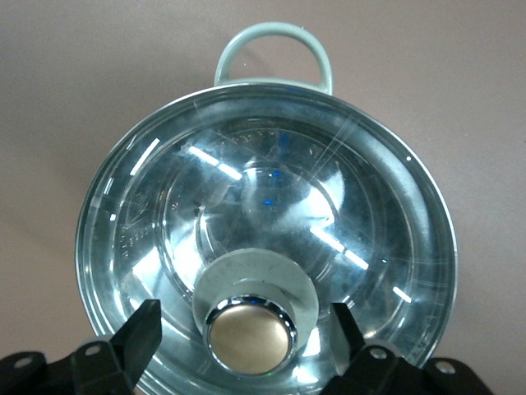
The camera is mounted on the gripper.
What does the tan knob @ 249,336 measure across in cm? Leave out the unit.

4

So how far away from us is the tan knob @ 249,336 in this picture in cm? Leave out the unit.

15

